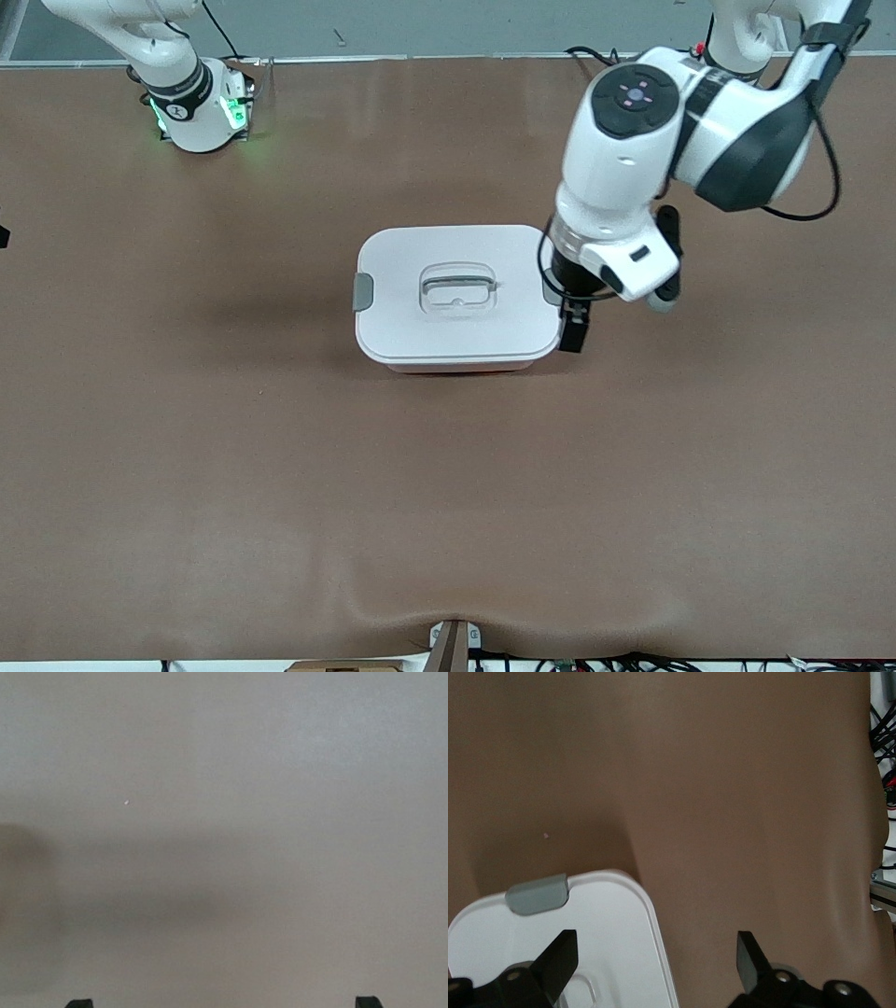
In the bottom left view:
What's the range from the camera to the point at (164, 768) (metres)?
0.601
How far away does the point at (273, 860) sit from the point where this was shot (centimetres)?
60.5
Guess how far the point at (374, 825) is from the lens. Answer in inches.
22.9
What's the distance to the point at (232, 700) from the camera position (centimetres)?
57.7
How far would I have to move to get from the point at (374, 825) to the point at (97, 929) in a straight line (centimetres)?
41.8
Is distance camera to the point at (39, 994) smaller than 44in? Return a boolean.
true
